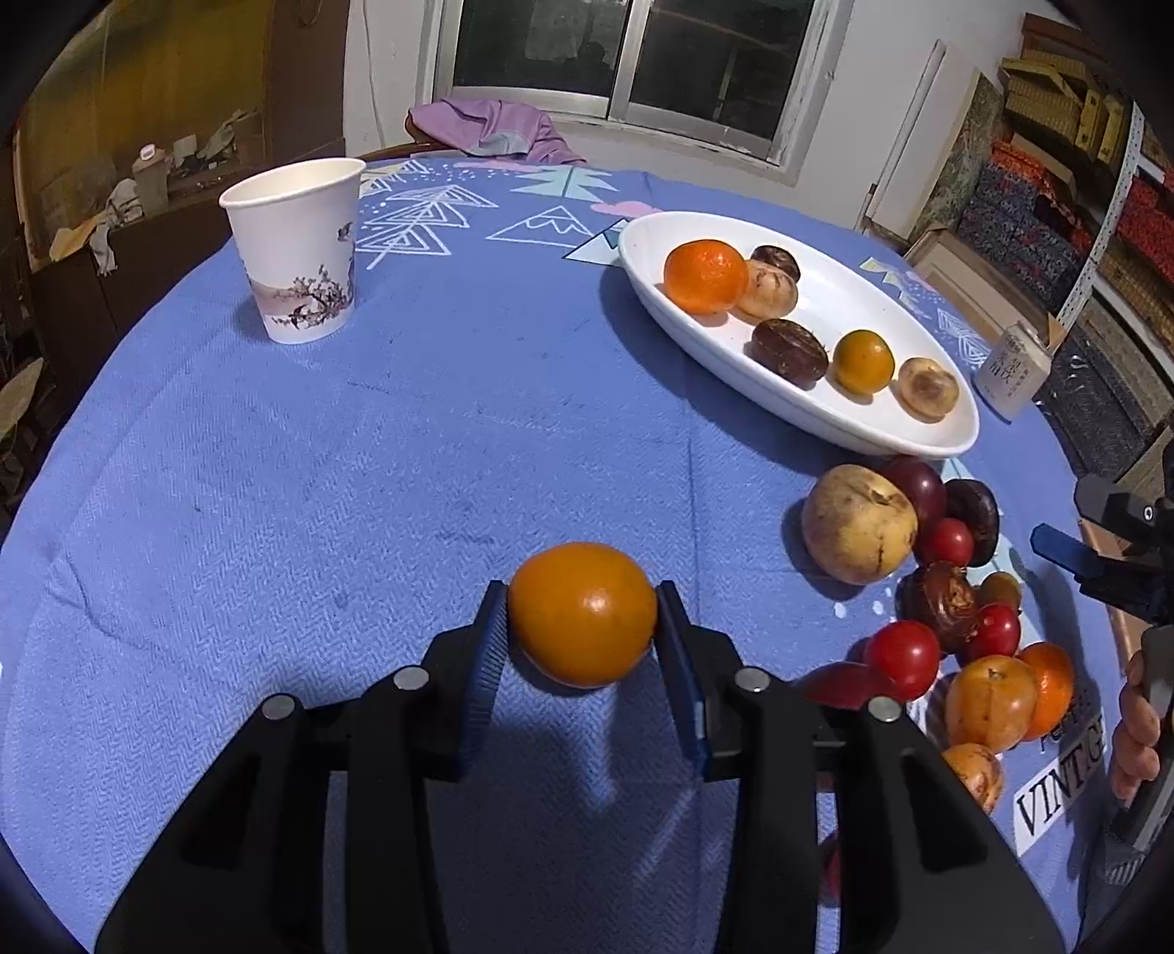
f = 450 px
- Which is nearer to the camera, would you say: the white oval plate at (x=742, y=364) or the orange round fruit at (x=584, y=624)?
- The orange round fruit
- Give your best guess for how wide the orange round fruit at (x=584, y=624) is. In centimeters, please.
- Roughly 3.6cm
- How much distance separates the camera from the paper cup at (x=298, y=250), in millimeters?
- Roughly 150mm
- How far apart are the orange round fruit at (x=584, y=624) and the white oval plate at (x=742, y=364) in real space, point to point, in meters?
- Roughly 0.122m
